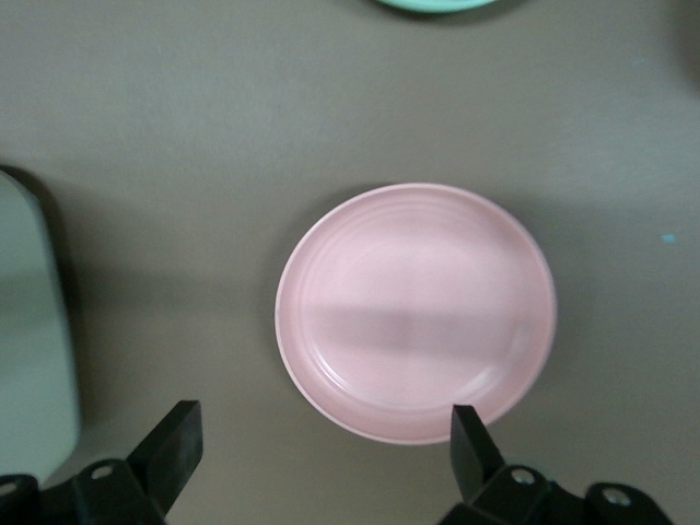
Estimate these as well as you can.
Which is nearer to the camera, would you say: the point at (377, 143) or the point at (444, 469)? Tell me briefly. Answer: It's the point at (377, 143).
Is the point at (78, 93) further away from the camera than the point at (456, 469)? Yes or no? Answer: Yes
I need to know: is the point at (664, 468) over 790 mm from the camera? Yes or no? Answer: No
